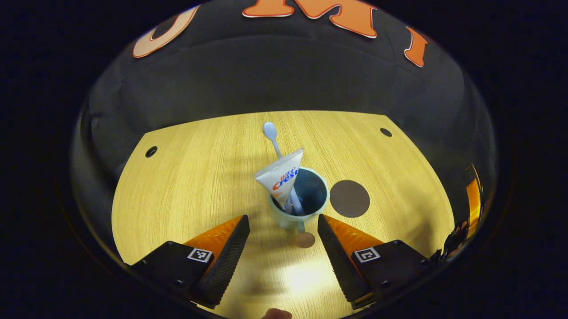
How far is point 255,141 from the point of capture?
1.318 feet

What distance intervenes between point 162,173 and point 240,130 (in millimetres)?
298

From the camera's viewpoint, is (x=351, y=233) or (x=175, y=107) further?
(x=175, y=107)

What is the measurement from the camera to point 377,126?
0.492 metres

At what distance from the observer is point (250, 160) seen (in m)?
0.358

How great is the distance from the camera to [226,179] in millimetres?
315

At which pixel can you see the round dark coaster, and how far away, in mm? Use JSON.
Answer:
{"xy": [349, 198], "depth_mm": 287}

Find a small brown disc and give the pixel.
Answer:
(305,240)

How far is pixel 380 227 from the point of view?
229mm

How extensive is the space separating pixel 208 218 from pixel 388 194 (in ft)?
1.438

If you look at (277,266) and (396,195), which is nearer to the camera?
(277,266)

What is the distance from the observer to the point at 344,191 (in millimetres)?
297

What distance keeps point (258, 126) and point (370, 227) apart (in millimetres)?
450

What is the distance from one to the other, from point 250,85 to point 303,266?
1.778ft

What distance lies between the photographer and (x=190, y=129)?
1.425ft

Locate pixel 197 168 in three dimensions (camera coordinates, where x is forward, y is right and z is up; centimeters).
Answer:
(33.1, -23.0, -1.7)

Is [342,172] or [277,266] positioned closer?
[277,266]

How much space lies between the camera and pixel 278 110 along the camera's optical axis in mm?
494

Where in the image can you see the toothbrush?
[277,148]

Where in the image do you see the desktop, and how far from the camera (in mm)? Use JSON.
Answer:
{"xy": [195, 177], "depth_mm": 311}

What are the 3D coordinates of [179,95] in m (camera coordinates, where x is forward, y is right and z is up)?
(0.331, -0.352, 0.256)

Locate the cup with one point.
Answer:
[299,202]

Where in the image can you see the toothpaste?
(280,175)
